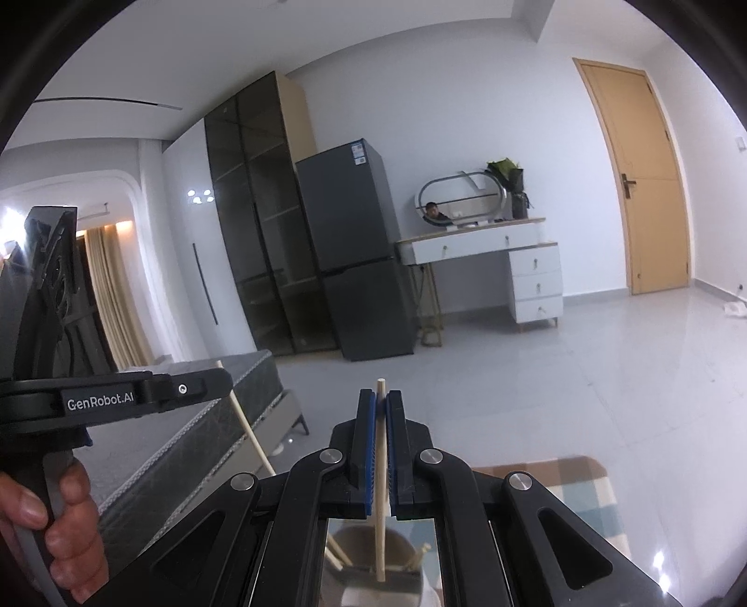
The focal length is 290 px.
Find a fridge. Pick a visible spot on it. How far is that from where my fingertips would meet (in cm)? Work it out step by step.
Where the fingertips would meet: pixel (383, 403), depth ~ 12.9 cm
Fridge: pixel (348, 207), depth ~ 162.9 cm
Forward = object depth - fingertip depth = 162.9 - 12.9 = 150.0 cm
Right of the fingertips ~ -19.4 cm
Down from the fingertips ~ -73.9 cm
Total distance = sqrt(forward**2 + right**2 + down**2) = sqrt(150.0**2 + (-19.4)**2 + (-73.9)**2) = 168.3 cm
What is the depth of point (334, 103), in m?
1.863
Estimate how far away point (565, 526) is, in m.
0.044
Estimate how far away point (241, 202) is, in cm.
187.6
